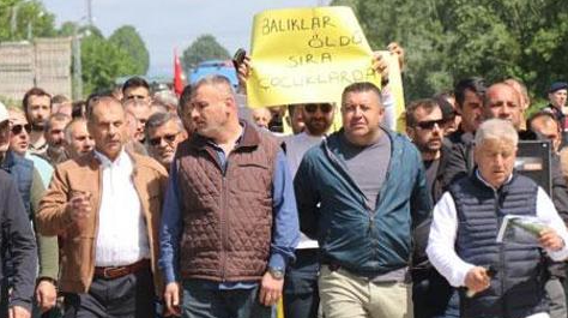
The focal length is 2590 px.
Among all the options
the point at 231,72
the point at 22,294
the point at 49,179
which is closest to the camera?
the point at 22,294

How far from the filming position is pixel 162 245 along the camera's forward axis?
510 inches

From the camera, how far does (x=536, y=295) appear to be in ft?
41.4

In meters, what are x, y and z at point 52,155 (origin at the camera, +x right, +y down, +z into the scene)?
(-1.62, -0.03, 18.09)

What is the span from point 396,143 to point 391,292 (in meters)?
0.80

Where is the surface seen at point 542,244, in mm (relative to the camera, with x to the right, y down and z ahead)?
(1232, 406, 12325)

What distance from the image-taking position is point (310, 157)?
44.5 feet

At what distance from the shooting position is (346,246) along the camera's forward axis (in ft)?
43.5

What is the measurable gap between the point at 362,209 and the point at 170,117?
2.82 m

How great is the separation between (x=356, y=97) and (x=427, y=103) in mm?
1979

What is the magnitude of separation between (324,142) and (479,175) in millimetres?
1226

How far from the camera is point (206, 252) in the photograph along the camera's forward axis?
41.8ft

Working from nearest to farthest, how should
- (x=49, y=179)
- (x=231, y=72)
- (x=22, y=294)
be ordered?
1. (x=22, y=294)
2. (x=49, y=179)
3. (x=231, y=72)

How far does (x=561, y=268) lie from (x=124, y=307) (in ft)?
7.34

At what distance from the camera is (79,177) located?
43.7ft

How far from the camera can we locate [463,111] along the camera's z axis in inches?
598

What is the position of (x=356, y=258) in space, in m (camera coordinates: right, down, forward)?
(0.37, 0.51, 13.19)

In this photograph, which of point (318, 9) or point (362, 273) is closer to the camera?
point (362, 273)

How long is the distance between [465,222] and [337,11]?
3.81m

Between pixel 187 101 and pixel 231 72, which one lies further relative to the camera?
pixel 231 72

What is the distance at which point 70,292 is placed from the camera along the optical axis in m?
13.2

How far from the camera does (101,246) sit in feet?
43.3

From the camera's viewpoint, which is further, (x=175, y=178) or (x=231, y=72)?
(x=231, y=72)
